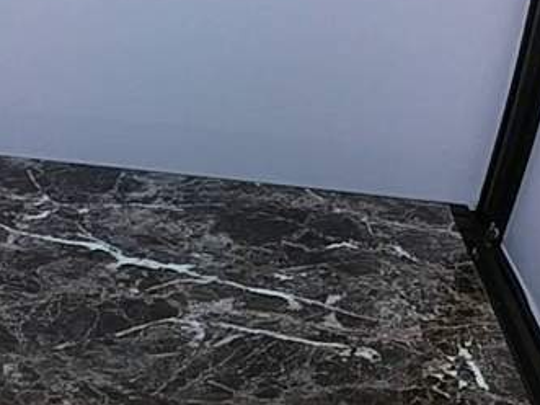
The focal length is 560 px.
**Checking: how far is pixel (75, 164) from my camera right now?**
20.8 inches.

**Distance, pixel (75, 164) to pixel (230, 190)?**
6.2 inches.

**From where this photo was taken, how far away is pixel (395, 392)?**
12.5 inches.

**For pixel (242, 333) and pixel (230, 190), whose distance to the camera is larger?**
Pixel (230, 190).

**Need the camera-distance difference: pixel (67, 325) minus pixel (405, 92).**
-7.2 inches.

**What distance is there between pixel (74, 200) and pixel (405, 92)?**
12.7 inches.

